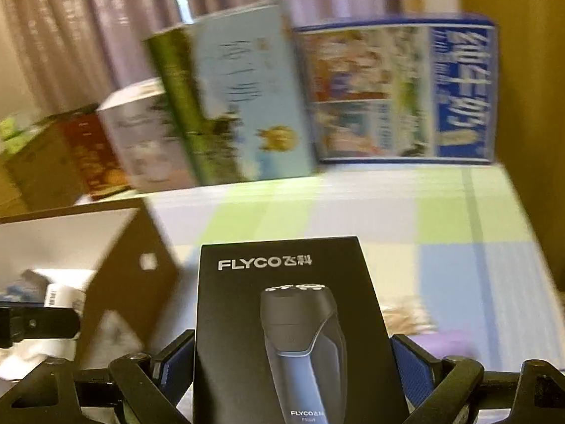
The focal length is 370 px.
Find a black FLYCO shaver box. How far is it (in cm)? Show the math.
Pixel: (292, 338)
Opposite edges: (196, 335), (389, 343)
Size in the image = √((389 − 196)² + (343 − 335)²) = 193 px
Real size ≈ 6.9 cm
Depth = focal length × real size / size in the image = 370 × 6.9 / 193 = 13.2 cm
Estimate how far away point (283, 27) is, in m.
0.422
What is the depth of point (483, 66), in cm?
42.0
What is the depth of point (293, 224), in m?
0.496
